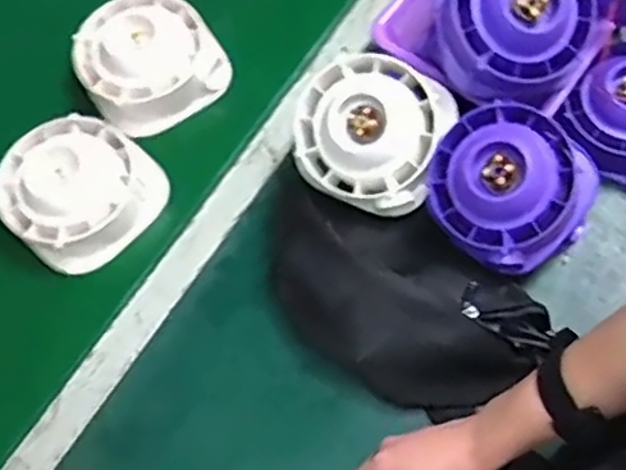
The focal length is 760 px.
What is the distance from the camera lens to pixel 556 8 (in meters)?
0.613

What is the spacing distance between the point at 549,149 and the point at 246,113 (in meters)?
0.660

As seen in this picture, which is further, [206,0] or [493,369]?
[206,0]

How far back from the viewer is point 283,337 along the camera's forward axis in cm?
71.2

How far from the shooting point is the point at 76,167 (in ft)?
2.464

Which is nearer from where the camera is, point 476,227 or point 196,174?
point 476,227

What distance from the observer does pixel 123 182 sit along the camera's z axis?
29.61 inches

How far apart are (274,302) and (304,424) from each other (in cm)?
11.4

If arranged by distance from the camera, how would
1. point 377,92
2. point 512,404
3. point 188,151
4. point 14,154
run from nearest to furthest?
point 512,404 → point 377,92 → point 14,154 → point 188,151

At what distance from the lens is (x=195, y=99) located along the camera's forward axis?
2.601 feet

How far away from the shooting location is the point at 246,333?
722mm

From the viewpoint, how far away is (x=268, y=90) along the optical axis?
119.9 cm

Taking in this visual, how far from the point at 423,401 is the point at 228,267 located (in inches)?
8.86

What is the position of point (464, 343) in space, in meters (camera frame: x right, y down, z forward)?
(0.131, 0.095, 0.644)

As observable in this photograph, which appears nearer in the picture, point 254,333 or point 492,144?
point 492,144

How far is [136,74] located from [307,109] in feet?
0.626

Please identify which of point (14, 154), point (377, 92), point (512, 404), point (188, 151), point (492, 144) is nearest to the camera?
point (512, 404)

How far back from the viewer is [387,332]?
0.675 m

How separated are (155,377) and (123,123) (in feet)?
0.853

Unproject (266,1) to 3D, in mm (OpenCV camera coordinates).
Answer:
(-65, -345, 1142)

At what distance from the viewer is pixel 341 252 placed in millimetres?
680

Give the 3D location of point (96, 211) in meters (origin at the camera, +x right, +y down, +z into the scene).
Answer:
(-0.194, -0.021, 0.734)

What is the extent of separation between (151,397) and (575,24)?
1.648 feet
